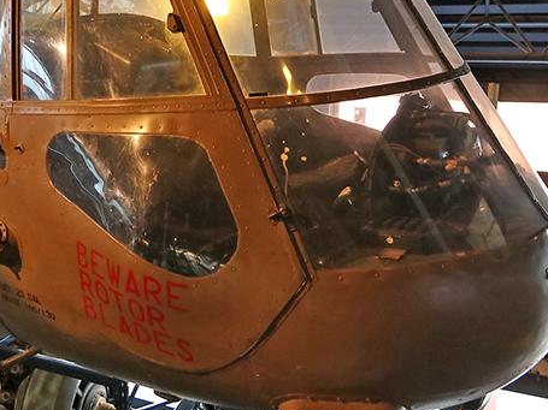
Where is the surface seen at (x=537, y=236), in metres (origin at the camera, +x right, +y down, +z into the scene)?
(0.82, 0.09, 2.24)

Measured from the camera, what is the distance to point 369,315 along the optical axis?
1935 millimetres

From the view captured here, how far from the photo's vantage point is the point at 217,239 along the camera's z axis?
1.98 metres

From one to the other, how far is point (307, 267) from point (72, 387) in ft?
14.2

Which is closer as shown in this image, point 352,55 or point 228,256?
point 228,256

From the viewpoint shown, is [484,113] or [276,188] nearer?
[276,188]

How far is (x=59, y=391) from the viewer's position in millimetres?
5474

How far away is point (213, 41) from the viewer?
6.52 ft

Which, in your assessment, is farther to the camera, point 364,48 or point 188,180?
point 364,48

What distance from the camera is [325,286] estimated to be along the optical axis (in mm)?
1925

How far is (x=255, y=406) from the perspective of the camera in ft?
7.21

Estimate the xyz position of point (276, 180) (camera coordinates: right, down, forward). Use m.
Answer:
(0.00, -0.08, 1.93)

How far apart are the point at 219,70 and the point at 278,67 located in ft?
0.68

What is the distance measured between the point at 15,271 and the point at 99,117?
753 millimetres

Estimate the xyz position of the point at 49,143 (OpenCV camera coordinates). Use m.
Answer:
(-0.81, -0.22, 2.18)

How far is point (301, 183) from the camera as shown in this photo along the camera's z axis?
6.44ft

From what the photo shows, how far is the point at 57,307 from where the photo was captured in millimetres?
2303

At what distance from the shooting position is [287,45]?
216 cm

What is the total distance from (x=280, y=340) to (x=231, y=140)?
2.02ft

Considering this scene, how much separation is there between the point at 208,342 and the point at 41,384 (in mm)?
3975

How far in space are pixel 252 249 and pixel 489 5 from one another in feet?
24.8
